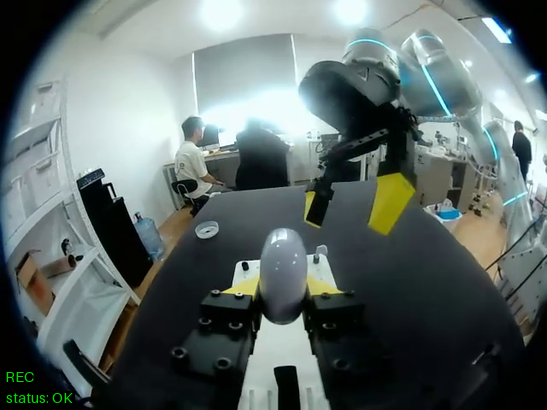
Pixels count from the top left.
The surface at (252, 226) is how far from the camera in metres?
0.43 metres
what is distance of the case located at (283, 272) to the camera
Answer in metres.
0.08 metres
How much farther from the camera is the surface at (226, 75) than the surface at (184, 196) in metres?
0.49 metres
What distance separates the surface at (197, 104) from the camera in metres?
2.24 metres
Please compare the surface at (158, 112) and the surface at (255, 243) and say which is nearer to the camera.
the surface at (255, 243)
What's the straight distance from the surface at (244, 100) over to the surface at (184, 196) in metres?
1.67 metres
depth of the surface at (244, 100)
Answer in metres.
2.25 metres
